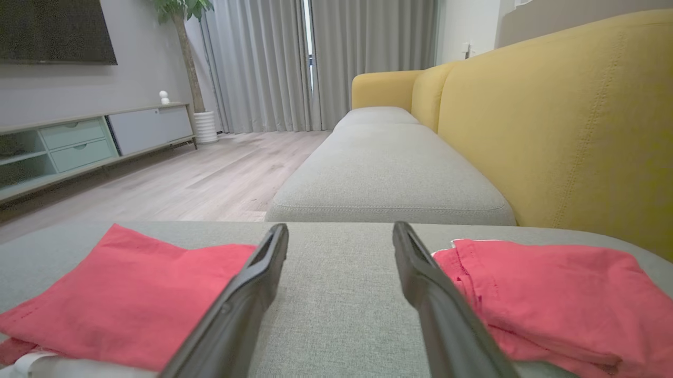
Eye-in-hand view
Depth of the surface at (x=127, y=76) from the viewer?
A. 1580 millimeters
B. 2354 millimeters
B.
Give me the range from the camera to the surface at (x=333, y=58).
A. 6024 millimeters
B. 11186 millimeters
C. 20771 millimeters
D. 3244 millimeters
D.
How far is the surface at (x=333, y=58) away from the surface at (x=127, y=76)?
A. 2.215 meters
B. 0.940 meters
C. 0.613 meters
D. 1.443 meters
A.
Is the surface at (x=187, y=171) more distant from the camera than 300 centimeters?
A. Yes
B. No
B.
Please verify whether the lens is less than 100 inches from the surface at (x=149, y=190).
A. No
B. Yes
B.
